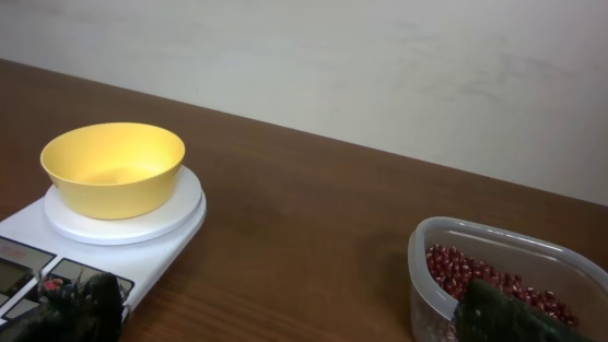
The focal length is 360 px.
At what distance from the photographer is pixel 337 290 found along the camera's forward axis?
33.1 centimetres

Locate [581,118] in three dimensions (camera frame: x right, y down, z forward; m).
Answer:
(0.408, -0.078, 0.528)

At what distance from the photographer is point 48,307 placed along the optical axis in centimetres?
7.0

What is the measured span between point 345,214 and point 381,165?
166mm

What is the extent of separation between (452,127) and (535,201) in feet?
0.546

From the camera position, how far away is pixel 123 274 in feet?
0.913

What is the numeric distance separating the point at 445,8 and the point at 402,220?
310 mm

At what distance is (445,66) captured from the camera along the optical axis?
540mm

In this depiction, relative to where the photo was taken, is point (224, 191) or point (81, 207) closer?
point (81, 207)

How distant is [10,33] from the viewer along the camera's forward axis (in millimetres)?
701

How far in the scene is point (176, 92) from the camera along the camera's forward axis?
26.40 inches

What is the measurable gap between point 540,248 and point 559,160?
1.062ft

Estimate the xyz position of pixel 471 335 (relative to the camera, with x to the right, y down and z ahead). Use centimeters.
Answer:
(4.3, 4.2, 9.2)

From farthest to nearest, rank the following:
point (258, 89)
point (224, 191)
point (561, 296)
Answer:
point (258, 89)
point (224, 191)
point (561, 296)

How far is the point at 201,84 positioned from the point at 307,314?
0.488 m

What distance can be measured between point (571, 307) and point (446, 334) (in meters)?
0.133

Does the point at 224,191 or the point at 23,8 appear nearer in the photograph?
the point at 224,191

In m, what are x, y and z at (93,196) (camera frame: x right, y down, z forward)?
(-0.169, 0.020, 0.279)

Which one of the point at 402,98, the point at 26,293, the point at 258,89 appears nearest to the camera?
the point at 26,293

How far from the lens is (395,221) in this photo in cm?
44.5

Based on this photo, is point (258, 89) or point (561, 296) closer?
point (561, 296)

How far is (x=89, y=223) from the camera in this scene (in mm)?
298

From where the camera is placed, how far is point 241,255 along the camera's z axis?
0.350 meters
